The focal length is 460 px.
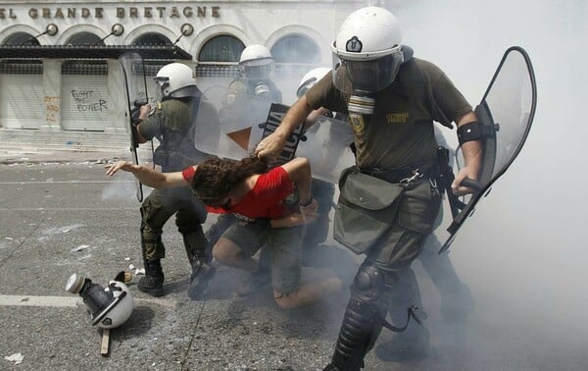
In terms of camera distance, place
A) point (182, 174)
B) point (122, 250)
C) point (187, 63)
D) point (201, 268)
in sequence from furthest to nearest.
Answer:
1. point (187, 63)
2. point (122, 250)
3. point (201, 268)
4. point (182, 174)

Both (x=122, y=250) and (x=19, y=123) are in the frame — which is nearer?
(x=122, y=250)

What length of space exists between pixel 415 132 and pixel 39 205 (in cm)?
511

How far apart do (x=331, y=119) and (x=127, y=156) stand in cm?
1055

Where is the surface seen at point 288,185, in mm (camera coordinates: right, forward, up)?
(-28, 2418, -3)

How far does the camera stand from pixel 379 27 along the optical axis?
1.81m

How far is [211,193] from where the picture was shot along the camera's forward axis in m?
2.19

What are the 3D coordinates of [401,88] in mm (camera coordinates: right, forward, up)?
(458, 1958, 412)

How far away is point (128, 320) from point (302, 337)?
1.00 metres

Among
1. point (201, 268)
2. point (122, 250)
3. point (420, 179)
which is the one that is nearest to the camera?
point (420, 179)

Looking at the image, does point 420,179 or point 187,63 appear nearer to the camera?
point 420,179

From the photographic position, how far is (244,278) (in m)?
3.10

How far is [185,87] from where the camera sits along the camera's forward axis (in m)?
3.08

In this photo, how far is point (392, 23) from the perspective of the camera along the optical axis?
185cm

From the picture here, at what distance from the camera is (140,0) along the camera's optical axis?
14.3 meters

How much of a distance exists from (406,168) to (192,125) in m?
1.58

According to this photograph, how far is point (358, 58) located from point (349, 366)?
1266 mm

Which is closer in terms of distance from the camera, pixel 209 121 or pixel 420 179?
pixel 420 179

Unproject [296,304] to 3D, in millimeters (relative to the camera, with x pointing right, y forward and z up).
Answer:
(14, 2672, -693)

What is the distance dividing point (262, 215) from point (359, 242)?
29.8 inches

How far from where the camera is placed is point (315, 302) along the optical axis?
2.76m

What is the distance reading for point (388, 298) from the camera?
2002mm

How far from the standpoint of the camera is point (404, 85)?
1945 millimetres
